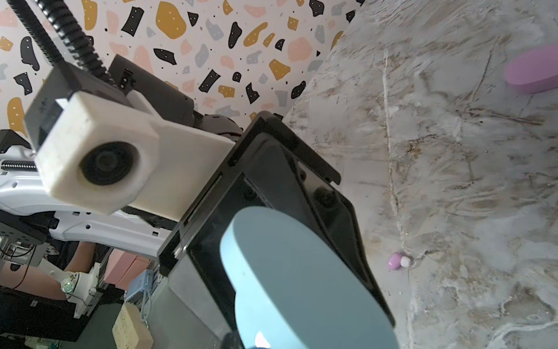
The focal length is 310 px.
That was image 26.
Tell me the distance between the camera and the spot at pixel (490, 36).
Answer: 42.6 cm
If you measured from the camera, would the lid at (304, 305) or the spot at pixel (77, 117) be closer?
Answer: The lid at (304, 305)
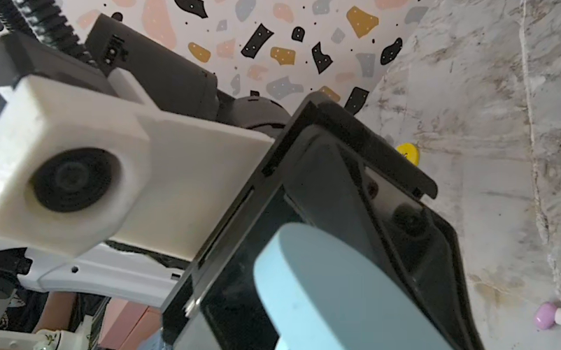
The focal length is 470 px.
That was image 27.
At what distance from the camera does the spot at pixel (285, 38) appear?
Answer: 71.8 cm
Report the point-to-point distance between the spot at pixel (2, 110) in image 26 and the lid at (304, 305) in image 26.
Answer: 75.0 cm
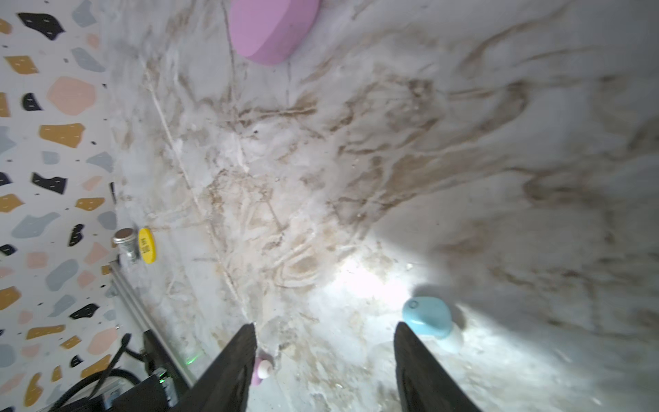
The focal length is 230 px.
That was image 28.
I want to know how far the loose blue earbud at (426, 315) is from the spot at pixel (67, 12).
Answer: 62.0 cm
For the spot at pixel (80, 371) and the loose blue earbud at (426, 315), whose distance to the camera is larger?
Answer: The spot at pixel (80, 371)
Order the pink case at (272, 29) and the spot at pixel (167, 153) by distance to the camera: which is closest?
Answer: The pink case at (272, 29)
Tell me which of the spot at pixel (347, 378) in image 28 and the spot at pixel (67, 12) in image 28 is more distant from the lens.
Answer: The spot at pixel (67, 12) in image 28
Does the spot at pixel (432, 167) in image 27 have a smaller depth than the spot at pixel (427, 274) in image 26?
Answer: No
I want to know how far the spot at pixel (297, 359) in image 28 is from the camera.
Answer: 17.9 cm
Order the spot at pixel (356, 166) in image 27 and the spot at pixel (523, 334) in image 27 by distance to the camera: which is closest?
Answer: The spot at pixel (356, 166) in image 27
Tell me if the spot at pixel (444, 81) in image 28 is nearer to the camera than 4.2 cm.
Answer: No
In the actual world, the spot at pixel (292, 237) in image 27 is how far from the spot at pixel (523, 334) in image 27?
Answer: 36.5 cm
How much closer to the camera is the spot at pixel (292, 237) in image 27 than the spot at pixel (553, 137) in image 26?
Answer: 24.0 cm
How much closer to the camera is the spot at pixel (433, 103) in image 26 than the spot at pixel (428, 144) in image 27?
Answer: 10.8 cm
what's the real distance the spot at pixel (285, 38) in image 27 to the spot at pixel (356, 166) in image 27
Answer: 61.0 cm
